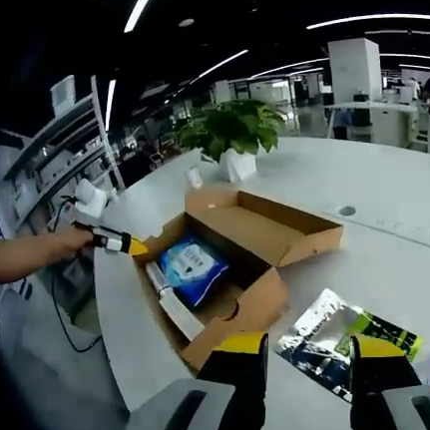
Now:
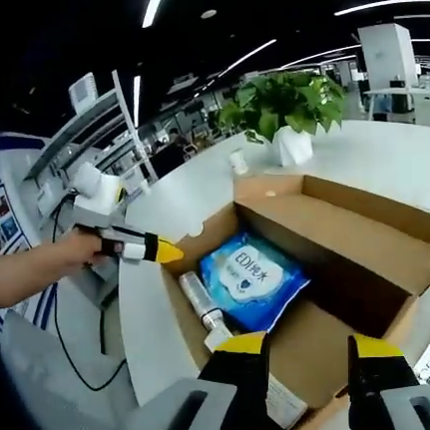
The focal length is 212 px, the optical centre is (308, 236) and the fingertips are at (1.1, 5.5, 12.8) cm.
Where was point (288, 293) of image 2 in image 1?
[213, 273]
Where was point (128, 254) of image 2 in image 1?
[109, 246]
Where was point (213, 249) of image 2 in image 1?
[169, 247]
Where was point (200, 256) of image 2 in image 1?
[159, 251]
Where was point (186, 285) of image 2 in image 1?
[149, 270]
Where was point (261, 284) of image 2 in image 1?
[199, 269]
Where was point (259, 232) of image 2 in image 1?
[201, 235]
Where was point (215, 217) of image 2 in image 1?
[170, 223]
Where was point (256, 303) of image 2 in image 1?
[195, 282]
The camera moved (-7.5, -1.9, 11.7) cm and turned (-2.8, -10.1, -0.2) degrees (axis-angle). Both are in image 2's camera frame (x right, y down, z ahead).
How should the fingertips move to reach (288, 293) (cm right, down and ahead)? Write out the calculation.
Match in image 1: (213, 273)
Lens distortion: too large to triangulate
Depth by eye ≈ 23.5 cm
Right of the camera ≈ -2.3 cm
Down from the camera ≈ 6.5 cm
Offset = (right, down, depth) − fingertips = (-2.3, 6.5, 23.5) − (1.1, 5.5, 12.8) = (-3.4, 1.0, 10.7) cm
Between the fingers? no
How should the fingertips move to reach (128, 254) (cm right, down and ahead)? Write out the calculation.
Match in image 1: (109, 246)
Lens distortion: too large to triangulate
Depth by eye ≈ 20.6 cm
Right of the camera ≈ -24.2 cm
Down from the camera ≈ 2.4 cm
Offset = (right, down, depth) − fingertips = (-24.2, 2.4, 20.6) − (1.1, 5.5, 12.8) = (-25.3, -3.1, 7.8) cm
Between the fingers? no
